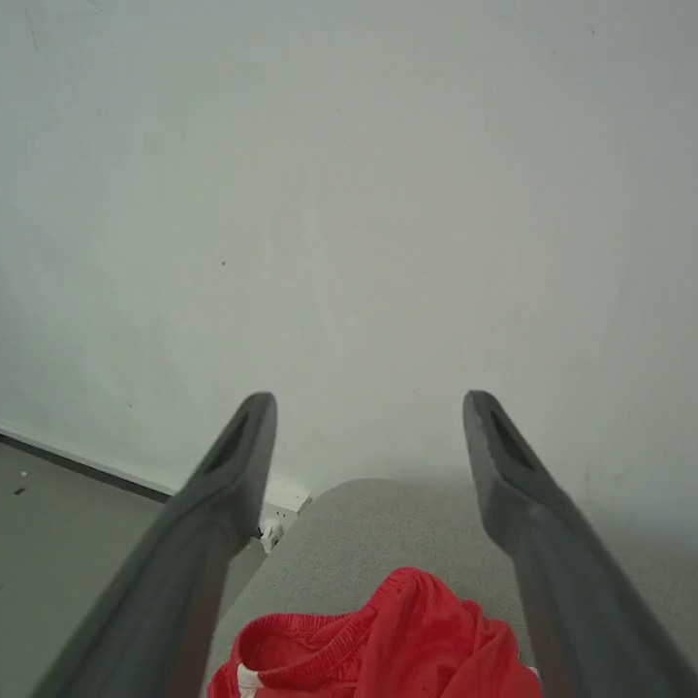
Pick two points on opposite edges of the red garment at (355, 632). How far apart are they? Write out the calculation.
Physical size ≈ 21.6 cm
Endpoints: (239, 632), (513, 632)
Apparent size = 513 - 239 = 274 px
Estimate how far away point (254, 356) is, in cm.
75.1
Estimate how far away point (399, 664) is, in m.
0.333
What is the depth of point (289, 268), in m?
0.641
